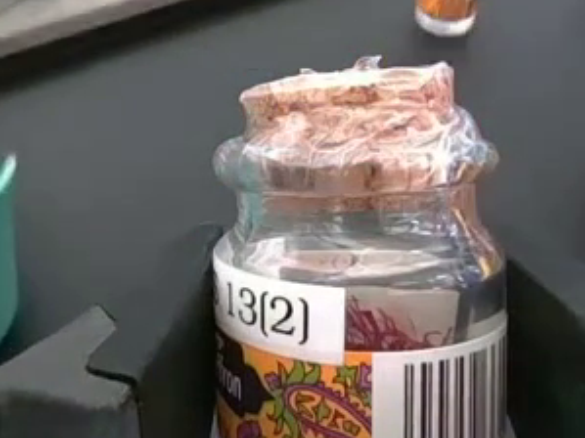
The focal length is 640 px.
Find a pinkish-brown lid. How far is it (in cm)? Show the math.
Location: (362, 130)
Opposite edges: (243, 135), (469, 119)
Apparent size = √((469 - 243)² + (135 - 119)²) = 227 px
Real size ≈ 2.9 cm
Distance from the camera = focal length × real size / apparent size = 640 × 2.9 / 227 = 8.2 cm
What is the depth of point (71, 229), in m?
0.279
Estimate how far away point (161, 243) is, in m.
0.276
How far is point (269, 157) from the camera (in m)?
0.079
